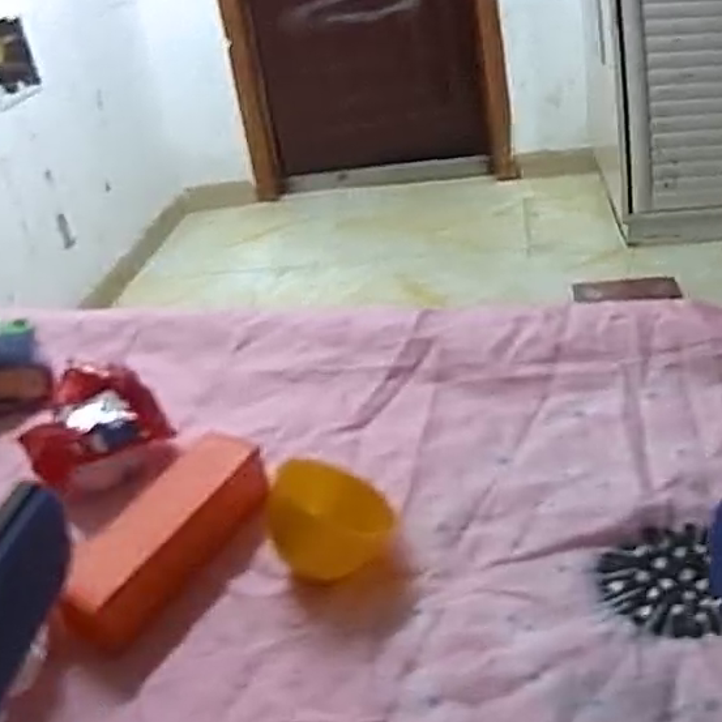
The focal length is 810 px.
Pushing a blind up over this picture from the bottom, which disappears first: the crumpled red wrapper or the black spiky disc?
Answer:
the black spiky disc
Suppose the image were accidentally flipped horizontally. Would the black spiky disc then show up to the left or right of the crumpled red wrapper?
Answer:
left
Which direction, as seen by the camera, would carry the black spiky disc toward the crumpled red wrapper rather than away from it: right or left?
Answer:
left
With y pointing up, when moving the mouse from the black spiky disc to the crumpled red wrapper, is the vertical offset negative or positive?
Answer:
positive
